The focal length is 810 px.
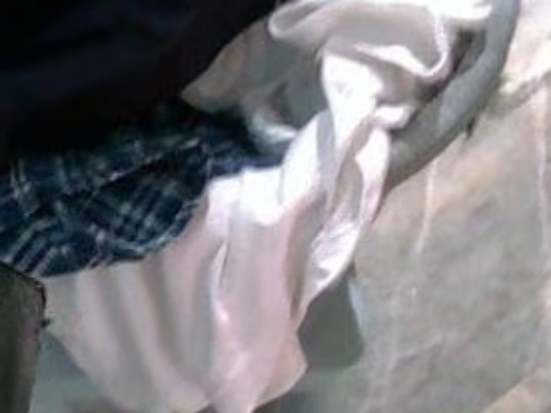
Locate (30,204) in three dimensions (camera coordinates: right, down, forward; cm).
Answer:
(-8.5, 0.0, 27.7)

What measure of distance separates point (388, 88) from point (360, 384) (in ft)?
1.960

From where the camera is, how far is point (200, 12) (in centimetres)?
30.3

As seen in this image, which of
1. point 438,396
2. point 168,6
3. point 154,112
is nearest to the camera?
point 168,6

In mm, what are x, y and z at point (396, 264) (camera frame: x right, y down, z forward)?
(141, 71, 949)

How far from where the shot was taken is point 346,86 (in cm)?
31.1

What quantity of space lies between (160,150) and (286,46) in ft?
0.260

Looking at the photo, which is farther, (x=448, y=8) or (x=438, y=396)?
(x=438, y=396)

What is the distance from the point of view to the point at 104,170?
28.1 centimetres

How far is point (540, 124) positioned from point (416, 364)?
0.389 meters

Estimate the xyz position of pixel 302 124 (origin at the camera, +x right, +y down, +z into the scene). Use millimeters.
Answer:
(11, -32, 331)

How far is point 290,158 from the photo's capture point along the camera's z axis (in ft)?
1.001

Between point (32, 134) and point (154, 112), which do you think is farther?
point (154, 112)

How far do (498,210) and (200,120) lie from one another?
71.3cm

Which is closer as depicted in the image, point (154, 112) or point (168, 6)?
point (168, 6)

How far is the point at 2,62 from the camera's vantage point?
0.260m

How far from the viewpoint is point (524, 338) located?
2.987 ft

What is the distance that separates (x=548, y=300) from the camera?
93.9cm

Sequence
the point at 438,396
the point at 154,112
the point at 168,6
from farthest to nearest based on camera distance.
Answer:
the point at 438,396, the point at 154,112, the point at 168,6

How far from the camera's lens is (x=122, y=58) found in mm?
274

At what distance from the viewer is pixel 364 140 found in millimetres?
301

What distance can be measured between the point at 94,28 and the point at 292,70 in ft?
0.323

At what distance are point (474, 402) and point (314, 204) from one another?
2.105ft
